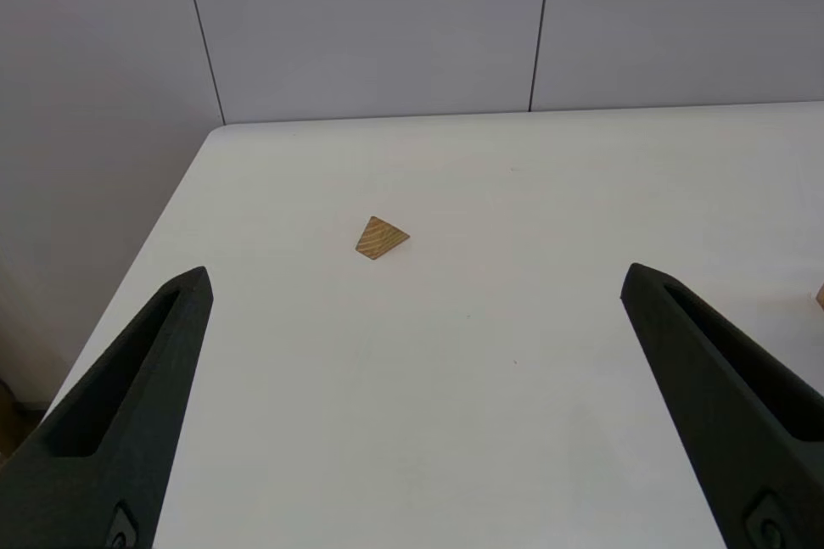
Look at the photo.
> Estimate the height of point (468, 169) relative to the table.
It's 0 mm up.
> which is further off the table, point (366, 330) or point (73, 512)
It's point (73, 512).
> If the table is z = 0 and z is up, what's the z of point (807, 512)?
Its height is 223 mm.
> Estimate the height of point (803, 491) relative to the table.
It's 224 mm up.
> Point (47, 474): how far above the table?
Its height is 233 mm.
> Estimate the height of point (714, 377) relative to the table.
Its height is 220 mm.
